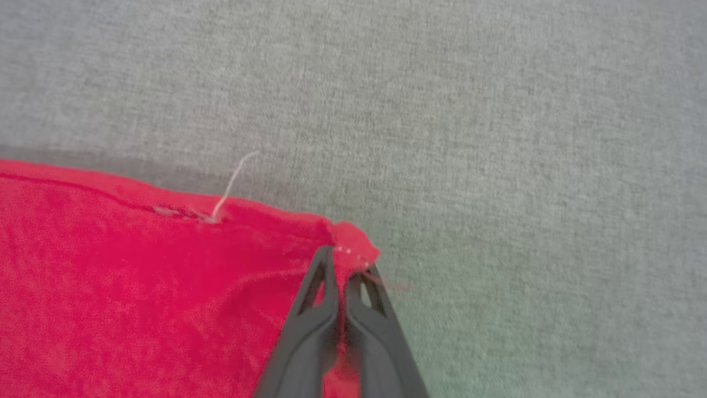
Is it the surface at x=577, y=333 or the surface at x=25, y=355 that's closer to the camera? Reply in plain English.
The surface at x=25, y=355, I think.
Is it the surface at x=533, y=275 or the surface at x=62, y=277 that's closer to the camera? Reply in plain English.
The surface at x=62, y=277, I think.
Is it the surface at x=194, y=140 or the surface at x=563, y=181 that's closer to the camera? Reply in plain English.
The surface at x=194, y=140, I think.
